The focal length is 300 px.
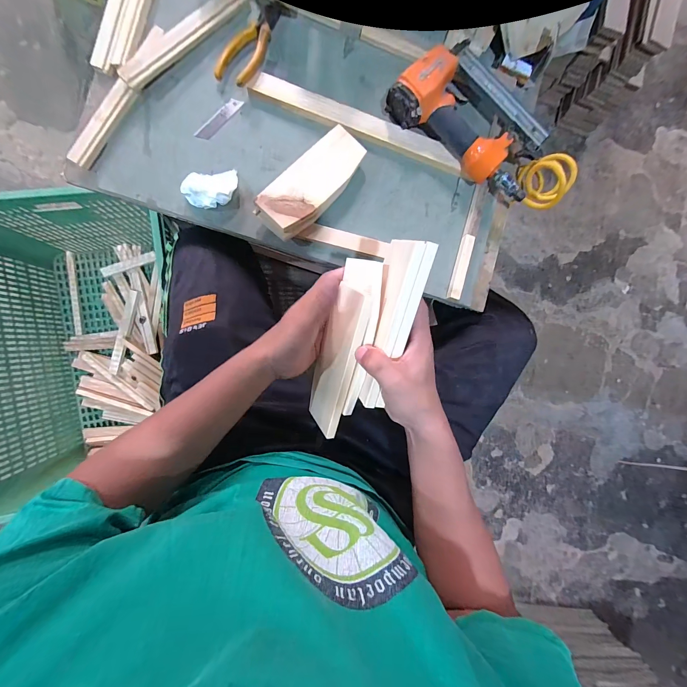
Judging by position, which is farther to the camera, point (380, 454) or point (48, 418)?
point (48, 418)

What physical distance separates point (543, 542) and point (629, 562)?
356mm

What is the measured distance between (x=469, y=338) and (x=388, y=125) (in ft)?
1.20

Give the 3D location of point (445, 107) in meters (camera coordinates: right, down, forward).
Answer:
(0.157, -0.363, 0.466)

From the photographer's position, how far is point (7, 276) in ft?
2.27

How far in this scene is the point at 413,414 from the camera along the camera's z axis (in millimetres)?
317

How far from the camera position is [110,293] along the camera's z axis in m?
0.83

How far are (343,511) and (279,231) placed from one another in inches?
14.56

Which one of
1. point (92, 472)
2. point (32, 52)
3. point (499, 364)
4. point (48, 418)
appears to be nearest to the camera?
point (92, 472)

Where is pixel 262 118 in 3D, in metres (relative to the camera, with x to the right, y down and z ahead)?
(-0.125, -0.345, 0.464)

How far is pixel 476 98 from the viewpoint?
1.665 ft

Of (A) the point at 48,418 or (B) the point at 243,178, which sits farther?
(A) the point at 48,418

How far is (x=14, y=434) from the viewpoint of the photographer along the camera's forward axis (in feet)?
2.19

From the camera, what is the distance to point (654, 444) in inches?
43.50

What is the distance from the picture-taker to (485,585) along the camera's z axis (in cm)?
32.0

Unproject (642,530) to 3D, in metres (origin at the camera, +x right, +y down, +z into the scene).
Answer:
(1.075, 0.672, 1.088)

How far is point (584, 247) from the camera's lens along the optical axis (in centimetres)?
111.0

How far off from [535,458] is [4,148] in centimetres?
184.0

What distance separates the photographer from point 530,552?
104.3cm

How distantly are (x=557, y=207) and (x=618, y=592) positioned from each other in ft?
4.62

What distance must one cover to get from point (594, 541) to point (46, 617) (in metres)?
1.49

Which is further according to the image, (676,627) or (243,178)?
(676,627)

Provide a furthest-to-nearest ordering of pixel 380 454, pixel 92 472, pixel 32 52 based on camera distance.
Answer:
pixel 32 52, pixel 380 454, pixel 92 472
